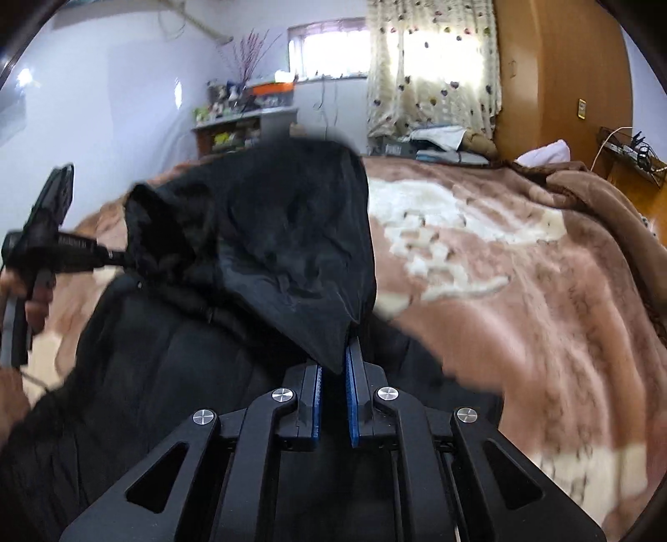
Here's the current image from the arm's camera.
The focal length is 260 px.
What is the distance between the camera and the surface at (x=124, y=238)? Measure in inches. Maybe 20.7 inches.
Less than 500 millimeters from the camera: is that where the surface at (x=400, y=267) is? yes
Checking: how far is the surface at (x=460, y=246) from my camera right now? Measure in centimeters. 43.0 centimeters.
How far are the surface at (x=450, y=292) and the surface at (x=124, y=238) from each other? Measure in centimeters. 76.7 centimeters
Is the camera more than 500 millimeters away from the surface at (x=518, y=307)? no
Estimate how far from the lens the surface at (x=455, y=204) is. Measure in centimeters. Roughly 58.2 centimeters from the viewpoint.
